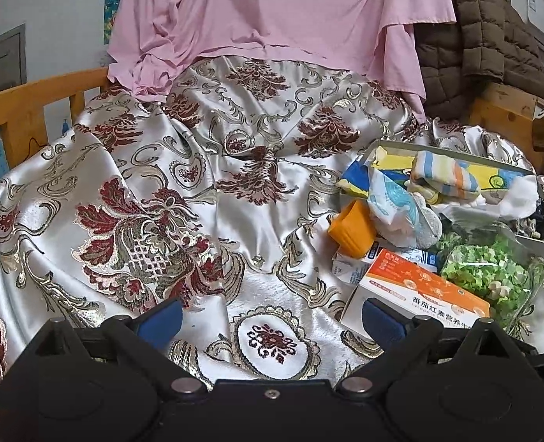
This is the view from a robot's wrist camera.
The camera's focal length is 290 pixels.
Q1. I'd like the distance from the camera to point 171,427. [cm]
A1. Somewhere near 4.4 cm.

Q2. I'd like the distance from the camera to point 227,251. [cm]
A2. Somewhere near 30.1 cm.

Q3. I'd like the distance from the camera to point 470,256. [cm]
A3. Somewhere near 25.9 cm.

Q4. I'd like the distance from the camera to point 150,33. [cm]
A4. Somewhere near 87.9 cm.

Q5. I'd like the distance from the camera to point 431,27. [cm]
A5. Somewhere near 68.5 cm.

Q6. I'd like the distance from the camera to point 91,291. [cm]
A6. Somewhere near 15.4 cm.

